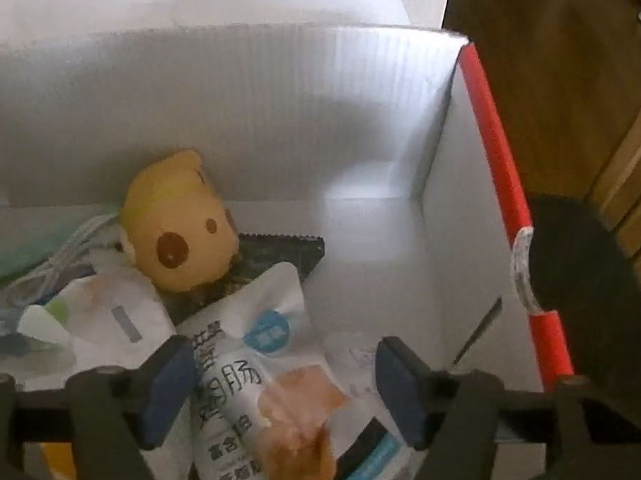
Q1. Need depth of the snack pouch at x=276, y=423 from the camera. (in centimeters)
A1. ~15.9cm

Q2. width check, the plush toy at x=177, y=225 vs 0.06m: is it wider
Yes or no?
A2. No

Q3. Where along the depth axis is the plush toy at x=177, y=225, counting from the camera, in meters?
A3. ~0.201m

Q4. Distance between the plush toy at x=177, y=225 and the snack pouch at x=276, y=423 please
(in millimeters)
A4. ~85mm

